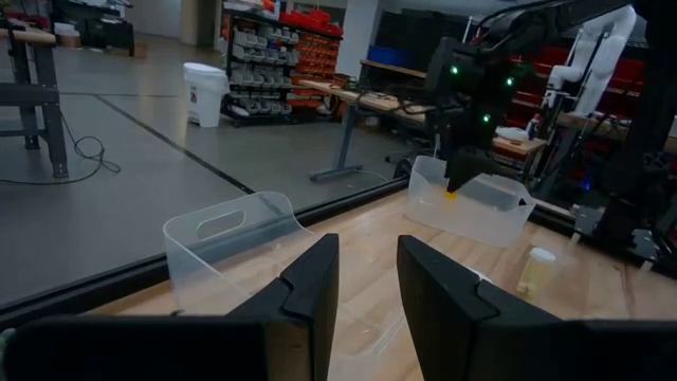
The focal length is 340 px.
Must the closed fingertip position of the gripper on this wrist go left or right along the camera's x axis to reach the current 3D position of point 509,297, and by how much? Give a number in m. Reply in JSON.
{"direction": "right", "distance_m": 0.022}

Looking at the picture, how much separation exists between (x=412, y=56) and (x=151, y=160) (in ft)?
10.144

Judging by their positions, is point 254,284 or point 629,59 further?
point 629,59

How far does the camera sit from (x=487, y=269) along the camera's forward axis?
1.557 feet

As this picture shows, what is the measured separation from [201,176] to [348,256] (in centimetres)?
231.9

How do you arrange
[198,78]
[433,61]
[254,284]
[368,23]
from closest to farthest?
1. [254,284]
2. [433,61]
3. [198,78]
4. [368,23]

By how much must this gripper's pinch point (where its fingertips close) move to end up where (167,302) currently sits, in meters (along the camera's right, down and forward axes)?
(-0.166, 0.078, 0.197)

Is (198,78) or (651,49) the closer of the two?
(651,49)

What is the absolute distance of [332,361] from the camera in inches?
11.22

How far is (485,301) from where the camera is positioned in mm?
64

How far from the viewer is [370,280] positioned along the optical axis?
1.308ft

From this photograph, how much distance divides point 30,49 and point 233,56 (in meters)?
1.790

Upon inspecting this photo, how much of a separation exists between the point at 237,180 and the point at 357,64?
274.1cm

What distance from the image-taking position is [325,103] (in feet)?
16.056

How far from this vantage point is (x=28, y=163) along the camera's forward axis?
216.9 centimetres

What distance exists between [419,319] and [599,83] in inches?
91.00

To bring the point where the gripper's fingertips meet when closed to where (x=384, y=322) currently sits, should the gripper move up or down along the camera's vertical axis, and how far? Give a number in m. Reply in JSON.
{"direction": "down", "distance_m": 0.109}

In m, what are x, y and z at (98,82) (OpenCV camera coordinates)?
(-2.764, -1.277, 3.867)

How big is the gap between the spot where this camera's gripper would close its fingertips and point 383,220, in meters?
0.448

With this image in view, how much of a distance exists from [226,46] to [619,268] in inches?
146.17

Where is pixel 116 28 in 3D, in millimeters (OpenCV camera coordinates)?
(-2947, -2181, 4453)

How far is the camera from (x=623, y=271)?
1.813 ft

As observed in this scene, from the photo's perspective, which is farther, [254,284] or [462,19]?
[462,19]

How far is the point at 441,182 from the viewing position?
639 mm

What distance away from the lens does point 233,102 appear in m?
3.676

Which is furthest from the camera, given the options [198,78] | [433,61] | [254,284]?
[198,78]

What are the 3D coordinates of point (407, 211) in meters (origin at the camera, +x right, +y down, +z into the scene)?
(0.112, 0.029, 0.574)
